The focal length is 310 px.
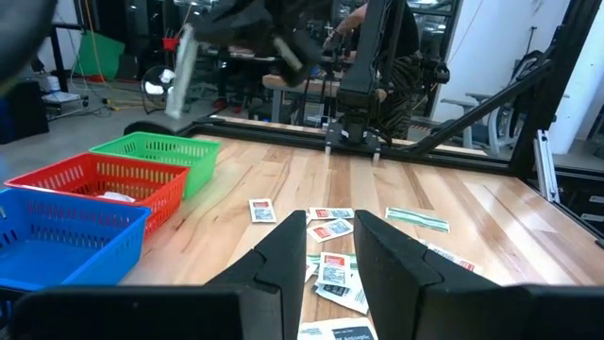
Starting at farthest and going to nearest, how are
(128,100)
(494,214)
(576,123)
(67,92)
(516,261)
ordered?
(128,100) → (67,92) → (576,123) → (494,214) → (516,261)

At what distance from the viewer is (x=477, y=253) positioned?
0.38m

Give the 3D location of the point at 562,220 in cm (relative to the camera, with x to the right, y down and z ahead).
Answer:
(41.6, 7.7, 48.7)

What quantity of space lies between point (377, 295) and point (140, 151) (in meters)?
0.52

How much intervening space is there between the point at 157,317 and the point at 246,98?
12.456ft

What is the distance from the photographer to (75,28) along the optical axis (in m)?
3.84

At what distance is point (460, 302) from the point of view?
4.7 centimetres

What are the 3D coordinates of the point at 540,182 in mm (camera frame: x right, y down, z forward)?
(455, 19, 581)

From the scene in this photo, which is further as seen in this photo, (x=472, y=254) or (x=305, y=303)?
(x=472, y=254)

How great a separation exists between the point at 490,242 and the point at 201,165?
41.3 cm

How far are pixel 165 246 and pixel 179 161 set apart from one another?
0.679 ft

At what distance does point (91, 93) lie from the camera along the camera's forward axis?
4.23 m

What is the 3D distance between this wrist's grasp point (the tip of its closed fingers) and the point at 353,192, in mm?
407

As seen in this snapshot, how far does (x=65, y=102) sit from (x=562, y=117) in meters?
5.60

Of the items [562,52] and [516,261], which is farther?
[562,52]

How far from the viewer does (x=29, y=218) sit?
1.029 ft

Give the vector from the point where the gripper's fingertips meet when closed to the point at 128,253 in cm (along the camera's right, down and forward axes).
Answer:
(-17.3, 5.6, 17.2)

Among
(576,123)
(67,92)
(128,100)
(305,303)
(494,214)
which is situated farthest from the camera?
(128,100)

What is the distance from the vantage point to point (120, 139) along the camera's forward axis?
0.47 meters

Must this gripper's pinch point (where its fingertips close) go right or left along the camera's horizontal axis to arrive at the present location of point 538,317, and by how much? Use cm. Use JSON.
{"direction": "right", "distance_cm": 1.8}

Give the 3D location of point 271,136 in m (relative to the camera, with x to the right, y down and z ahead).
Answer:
(-0.076, -0.085, 0.711)

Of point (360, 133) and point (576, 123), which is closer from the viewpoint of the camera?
point (360, 133)

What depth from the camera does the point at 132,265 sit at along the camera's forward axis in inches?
11.70

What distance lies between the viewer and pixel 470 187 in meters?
0.57

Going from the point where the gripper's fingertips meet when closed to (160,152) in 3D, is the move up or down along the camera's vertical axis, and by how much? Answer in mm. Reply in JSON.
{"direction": "up", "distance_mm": 54}

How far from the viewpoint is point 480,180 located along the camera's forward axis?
2.009 feet

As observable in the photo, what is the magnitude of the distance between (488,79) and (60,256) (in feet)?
13.86
